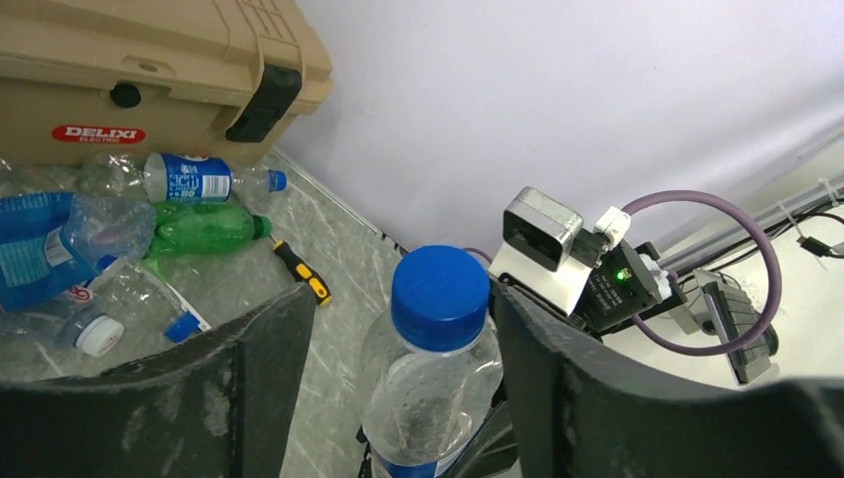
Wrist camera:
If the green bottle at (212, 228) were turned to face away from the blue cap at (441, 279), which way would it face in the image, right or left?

left

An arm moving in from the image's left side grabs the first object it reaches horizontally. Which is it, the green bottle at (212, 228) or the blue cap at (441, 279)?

the green bottle

